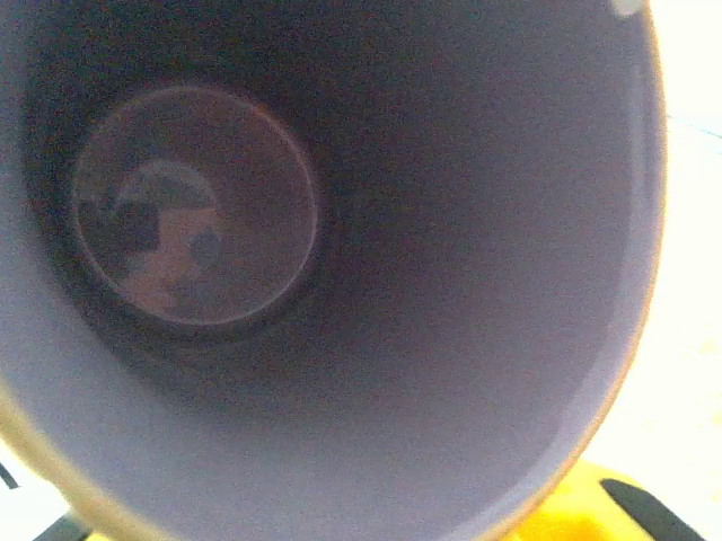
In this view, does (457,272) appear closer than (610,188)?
No

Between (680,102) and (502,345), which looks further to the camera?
(680,102)

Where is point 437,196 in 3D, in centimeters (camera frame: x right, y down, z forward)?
(1.6, -1.6, 9.9)

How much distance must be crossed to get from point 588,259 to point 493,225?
0.86 inches

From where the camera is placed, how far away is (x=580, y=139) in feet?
0.216

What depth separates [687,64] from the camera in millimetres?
553

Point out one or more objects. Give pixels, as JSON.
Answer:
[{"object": "mug", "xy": [339, 281]}]

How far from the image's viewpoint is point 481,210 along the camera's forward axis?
0.285 ft

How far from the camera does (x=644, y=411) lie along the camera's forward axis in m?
0.625

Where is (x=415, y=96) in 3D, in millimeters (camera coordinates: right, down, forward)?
(11, -38, 97)

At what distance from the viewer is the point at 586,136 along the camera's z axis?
0.065 meters

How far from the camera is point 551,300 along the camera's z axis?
6.8 centimetres

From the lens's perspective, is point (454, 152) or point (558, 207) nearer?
point (558, 207)

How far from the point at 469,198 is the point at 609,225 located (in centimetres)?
3.2

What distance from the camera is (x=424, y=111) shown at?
3.81 inches

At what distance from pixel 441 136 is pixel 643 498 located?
7.3 centimetres

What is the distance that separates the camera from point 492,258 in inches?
3.23
